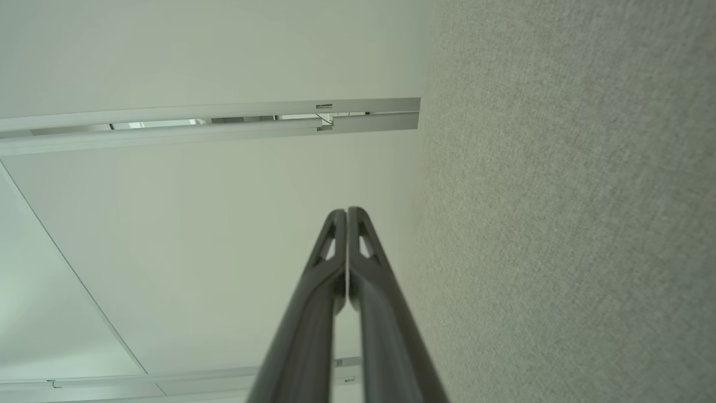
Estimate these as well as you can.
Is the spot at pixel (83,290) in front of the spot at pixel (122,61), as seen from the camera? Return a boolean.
False

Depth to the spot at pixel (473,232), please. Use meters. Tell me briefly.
About 0.272 metres.

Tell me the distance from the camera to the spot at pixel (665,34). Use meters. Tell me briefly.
The depth is 0.118 metres.

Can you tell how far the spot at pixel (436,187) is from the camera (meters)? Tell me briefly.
About 0.349 metres.

